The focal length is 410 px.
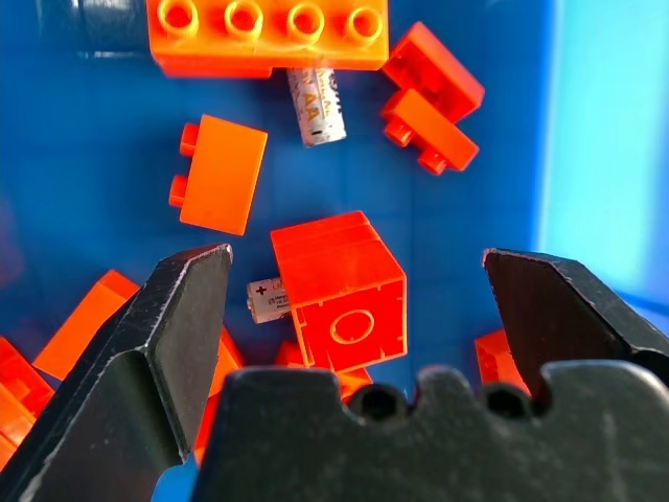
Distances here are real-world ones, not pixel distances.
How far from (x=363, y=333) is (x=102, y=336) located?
7.1 centimetres

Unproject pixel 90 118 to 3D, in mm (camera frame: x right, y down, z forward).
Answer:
(-72, -40, 124)

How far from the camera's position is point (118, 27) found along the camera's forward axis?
0.119 metres

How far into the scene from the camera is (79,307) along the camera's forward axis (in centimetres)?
11.4

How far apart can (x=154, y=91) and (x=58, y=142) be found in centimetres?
3.3

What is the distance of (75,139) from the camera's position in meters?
0.124

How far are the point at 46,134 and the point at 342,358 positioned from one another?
0.111 m

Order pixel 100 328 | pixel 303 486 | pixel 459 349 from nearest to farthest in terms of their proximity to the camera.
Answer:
pixel 303 486, pixel 100 328, pixel 459 349

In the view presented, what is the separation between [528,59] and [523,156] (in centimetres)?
3.0

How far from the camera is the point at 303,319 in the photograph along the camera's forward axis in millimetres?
110

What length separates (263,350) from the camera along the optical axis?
0.489 ft

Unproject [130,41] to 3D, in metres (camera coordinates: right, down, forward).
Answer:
(-0.059, -0.062, 0.120)

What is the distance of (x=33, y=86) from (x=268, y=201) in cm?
7.6

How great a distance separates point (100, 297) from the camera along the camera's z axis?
0.375ft

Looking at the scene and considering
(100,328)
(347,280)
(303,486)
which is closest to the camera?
(303,486)

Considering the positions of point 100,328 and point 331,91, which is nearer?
point 100,328

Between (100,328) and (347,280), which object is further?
(347,280)

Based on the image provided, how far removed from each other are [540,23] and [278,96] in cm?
8.3

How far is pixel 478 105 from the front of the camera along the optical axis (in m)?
0.124

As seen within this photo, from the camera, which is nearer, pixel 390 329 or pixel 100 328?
pixel 100 328

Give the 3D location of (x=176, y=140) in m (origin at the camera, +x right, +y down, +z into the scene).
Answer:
(-0.048, -0.034, 0.128)

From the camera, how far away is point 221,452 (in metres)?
0.046

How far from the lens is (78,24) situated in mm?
118
